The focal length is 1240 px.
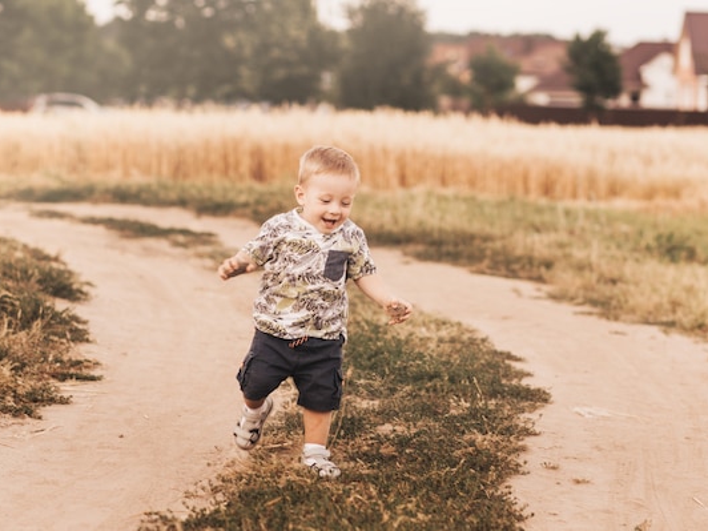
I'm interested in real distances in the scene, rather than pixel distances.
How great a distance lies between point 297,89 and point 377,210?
4265 cm

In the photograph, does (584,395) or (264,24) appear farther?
(264,24)

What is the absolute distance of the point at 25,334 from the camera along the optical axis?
6914mm

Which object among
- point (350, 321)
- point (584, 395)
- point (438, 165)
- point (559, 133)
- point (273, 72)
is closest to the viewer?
point (584, 395)

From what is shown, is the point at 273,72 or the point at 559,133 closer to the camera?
the point at 559,133

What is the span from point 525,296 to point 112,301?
338 cm

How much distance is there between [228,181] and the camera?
18.2m

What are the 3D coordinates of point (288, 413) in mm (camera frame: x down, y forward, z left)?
(717, 6003, 320)

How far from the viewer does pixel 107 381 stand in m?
6.67

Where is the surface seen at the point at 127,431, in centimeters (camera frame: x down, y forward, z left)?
(77, 574, 105)

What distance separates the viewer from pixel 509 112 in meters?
46.9

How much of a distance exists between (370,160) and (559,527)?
13.7 meters

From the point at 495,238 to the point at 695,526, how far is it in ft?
27.8

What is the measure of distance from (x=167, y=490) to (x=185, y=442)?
0.73 m

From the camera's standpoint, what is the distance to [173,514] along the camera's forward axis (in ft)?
14.8

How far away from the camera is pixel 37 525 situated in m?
4.37

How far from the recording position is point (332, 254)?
504cm

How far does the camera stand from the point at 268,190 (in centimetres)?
1664

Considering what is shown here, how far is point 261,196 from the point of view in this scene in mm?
16011

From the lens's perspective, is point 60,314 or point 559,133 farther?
point 559,133

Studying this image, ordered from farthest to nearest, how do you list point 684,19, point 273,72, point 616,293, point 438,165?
point 684,19
point 273,72
point 438,165
point 616,293

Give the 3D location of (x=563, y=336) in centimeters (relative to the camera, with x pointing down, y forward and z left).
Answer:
(49, 852, -145)

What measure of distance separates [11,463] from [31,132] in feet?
52.9
